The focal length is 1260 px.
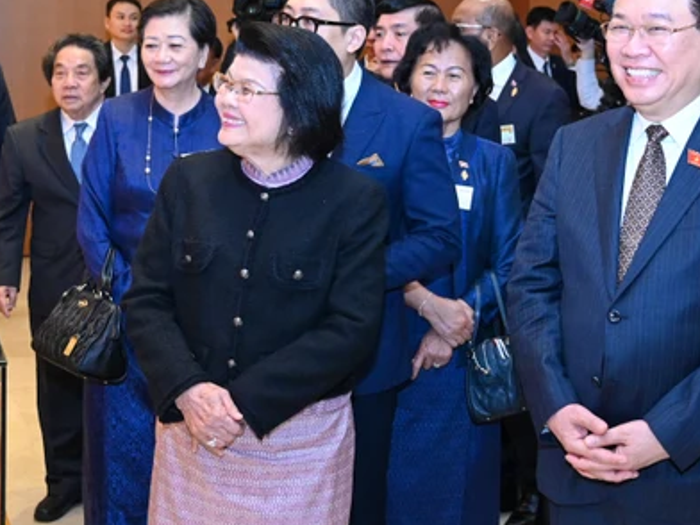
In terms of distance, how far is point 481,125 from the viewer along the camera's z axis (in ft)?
13.9

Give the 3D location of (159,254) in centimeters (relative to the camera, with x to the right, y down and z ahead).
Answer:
(-36, -2, 235)

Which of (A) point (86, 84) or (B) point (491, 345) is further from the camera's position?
(A) point (86, 84)

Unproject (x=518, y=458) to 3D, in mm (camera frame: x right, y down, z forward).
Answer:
(581, 676, 4405)

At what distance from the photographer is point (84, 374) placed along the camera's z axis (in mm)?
2893

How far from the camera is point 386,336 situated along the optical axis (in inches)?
111

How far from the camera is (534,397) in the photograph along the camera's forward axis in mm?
2260

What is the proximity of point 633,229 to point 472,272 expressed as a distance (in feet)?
3.52

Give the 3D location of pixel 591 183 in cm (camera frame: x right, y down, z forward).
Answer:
(43, -14, 225)

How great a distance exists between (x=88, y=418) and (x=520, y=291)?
4.78 feet

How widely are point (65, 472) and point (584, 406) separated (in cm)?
254

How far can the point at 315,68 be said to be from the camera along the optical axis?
2.32m

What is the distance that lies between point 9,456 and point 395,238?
262 centimetres

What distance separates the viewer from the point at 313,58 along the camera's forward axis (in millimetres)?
2318

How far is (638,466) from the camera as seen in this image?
208 centimetres

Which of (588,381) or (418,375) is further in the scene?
(418,375)

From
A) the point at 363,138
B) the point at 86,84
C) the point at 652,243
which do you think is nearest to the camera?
the point at 652,243

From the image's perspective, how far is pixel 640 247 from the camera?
2.13 meters

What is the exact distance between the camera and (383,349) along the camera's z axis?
2.80 metres

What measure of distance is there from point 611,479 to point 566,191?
1.69 feet

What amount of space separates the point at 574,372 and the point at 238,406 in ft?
1.94

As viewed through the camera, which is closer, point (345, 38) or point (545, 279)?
point (545, 279)

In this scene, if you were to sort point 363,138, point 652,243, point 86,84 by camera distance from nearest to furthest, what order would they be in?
point 652,243 → point 363,138 → point 86,84
